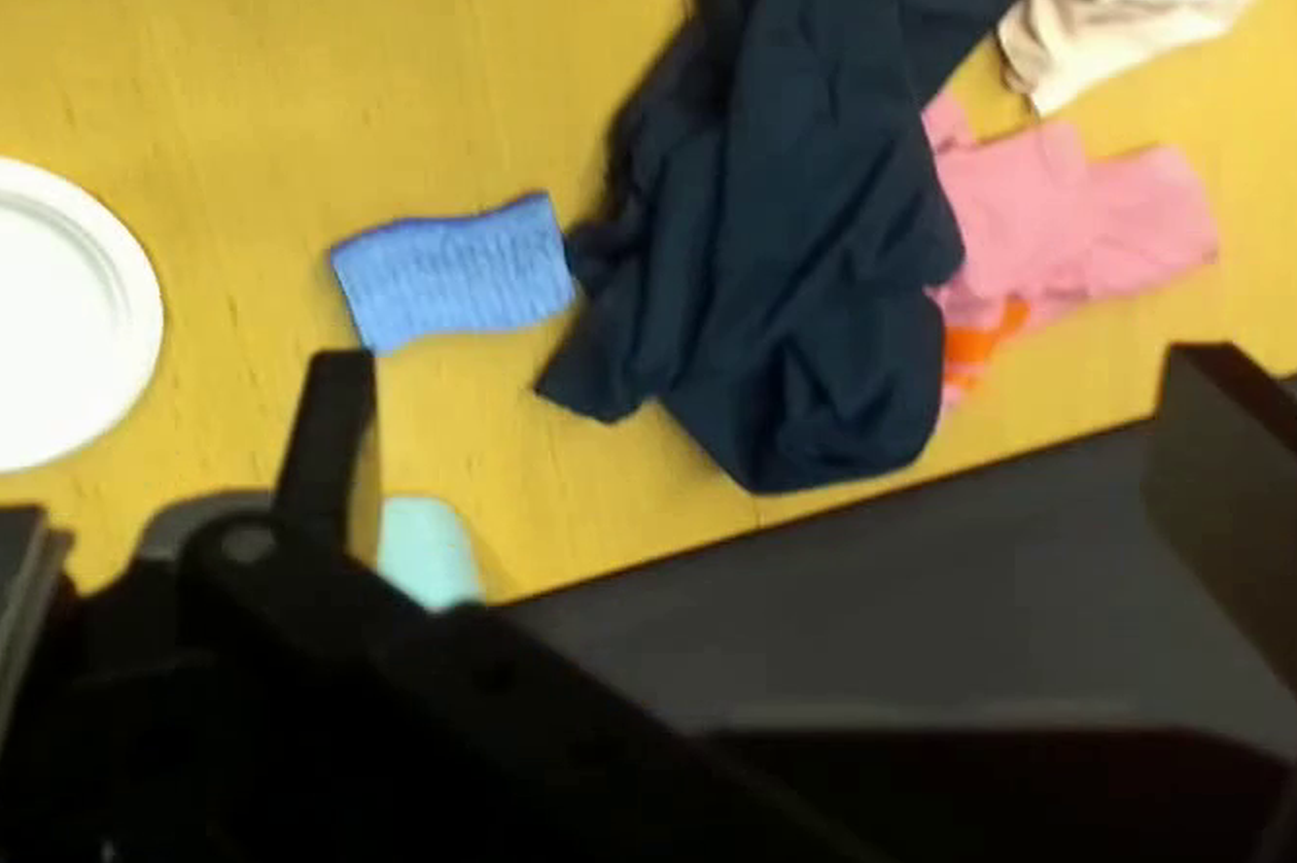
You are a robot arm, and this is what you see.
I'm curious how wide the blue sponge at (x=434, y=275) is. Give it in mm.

57 millimetres.

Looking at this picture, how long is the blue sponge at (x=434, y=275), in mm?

105 millimetres.

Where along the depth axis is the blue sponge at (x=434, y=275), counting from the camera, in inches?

26.9 inches.

